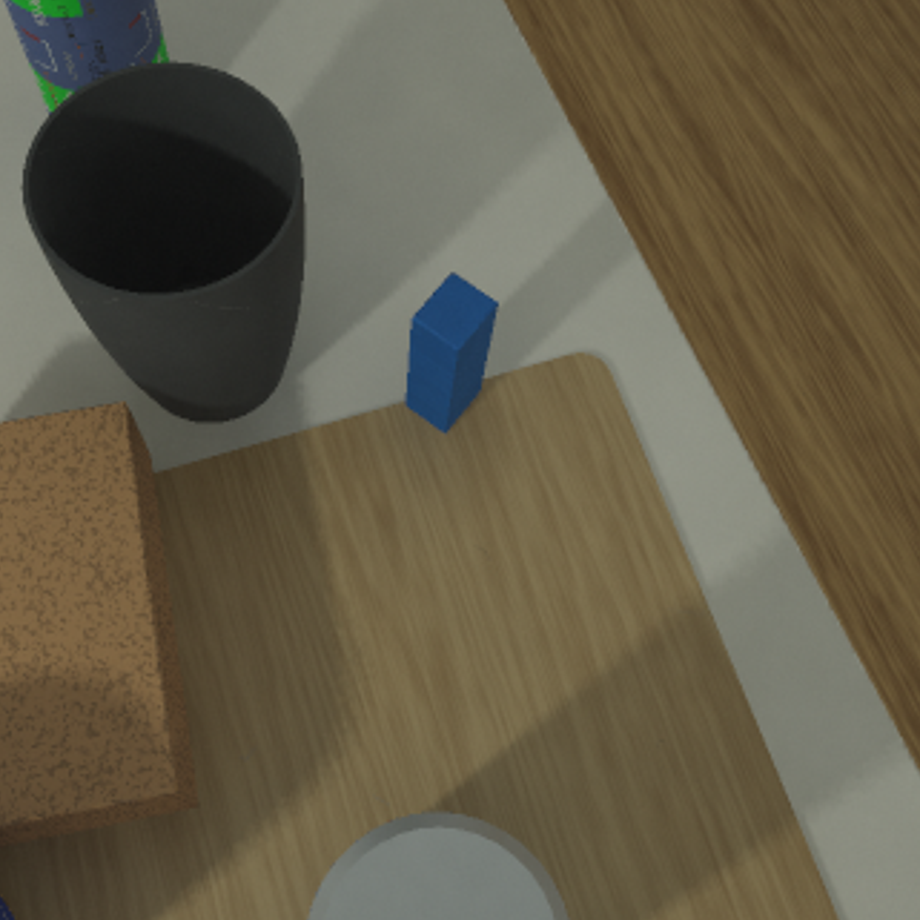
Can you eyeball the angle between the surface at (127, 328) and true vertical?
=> about 2°
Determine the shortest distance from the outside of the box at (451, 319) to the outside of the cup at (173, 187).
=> about 0.039 m
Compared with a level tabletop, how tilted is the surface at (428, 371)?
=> about 90°
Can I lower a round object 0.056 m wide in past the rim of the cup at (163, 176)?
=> yes
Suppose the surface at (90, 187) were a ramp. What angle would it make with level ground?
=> about 86°
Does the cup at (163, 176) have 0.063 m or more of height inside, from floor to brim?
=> yes
